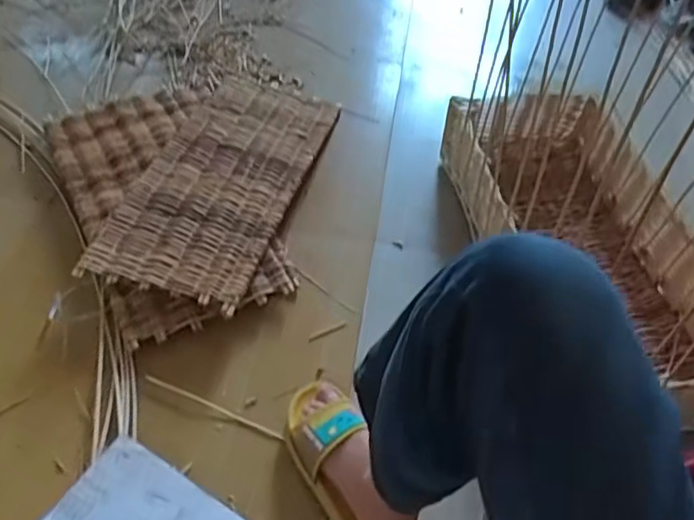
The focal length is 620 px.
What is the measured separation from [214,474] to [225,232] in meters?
0.372

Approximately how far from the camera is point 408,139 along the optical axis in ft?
4.023

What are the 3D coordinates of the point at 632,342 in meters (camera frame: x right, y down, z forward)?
(0.174, 0.051, 0.379)

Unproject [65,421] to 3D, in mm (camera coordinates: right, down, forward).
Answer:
(-378, 218, 832)

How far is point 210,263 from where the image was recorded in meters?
0.946

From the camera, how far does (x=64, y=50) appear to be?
4.428ft

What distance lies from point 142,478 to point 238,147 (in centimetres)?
59.2

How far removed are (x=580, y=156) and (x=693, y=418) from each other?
56.9 cm

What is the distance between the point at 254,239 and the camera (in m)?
0.988

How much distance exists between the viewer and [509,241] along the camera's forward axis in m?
0.414

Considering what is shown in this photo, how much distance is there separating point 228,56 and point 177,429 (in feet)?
2.744

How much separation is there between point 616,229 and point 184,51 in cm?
95.9

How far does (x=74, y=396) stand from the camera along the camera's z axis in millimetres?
847

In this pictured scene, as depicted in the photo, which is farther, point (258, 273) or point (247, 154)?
point (247, 154)

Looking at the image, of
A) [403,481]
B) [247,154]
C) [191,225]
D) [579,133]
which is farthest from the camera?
[579,133]

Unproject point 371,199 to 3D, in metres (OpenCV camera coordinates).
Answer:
(0.046, -0.112, 1.153)

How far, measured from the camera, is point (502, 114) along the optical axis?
1.140 m

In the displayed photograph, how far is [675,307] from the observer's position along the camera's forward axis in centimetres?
95.5

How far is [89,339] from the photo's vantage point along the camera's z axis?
0.895 meters

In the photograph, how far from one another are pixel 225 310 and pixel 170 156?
1.094 ft

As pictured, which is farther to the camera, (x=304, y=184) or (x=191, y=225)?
(x=304, y=184)

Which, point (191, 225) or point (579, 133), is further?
point (579, 133)

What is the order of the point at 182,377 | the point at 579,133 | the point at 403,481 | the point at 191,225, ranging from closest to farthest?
the point at 403,481
the point at 182,377
the point at 191,225
the point at 579,133
